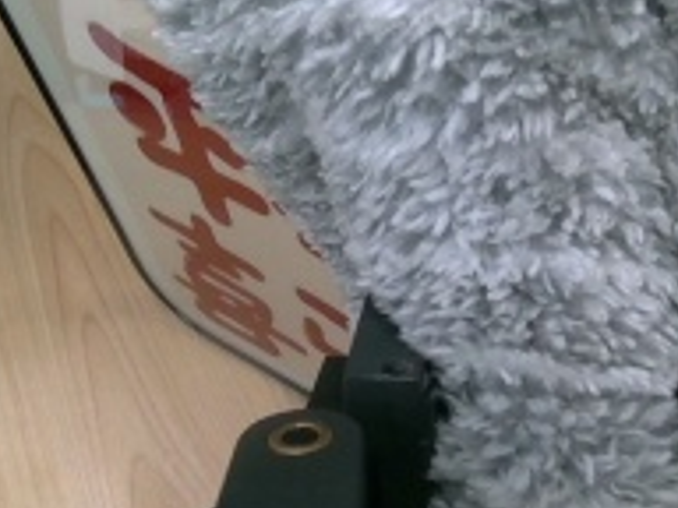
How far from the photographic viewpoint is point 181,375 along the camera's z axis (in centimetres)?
27.6

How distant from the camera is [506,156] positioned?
76 mm

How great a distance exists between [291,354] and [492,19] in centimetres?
17.3

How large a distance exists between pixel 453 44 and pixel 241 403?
206 mm

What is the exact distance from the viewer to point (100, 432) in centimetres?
27.8

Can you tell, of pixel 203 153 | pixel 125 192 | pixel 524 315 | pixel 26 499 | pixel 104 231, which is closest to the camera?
pixel 524 315

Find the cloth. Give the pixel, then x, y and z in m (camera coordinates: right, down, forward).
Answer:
[577, 291], at (0.024, 0.004, 0.074)

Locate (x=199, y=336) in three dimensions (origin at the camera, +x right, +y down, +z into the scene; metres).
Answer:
(-0.047, 0.029, 0.279)

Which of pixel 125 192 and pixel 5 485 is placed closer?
pixel 125 192

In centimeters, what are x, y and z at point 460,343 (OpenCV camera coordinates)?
(1.3, 0.9, 7.9)

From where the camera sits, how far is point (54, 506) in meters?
0.272

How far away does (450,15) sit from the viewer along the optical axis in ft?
0.247

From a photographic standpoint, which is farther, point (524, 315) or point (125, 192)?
point (125, 192)

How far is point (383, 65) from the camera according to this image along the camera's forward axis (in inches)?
3.09

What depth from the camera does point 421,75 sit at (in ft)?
0.253

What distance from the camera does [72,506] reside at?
0.270 meters

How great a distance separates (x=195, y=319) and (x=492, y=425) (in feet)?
0.653

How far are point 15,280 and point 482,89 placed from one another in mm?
278

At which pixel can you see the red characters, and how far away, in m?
(206, 206), 0.199 m
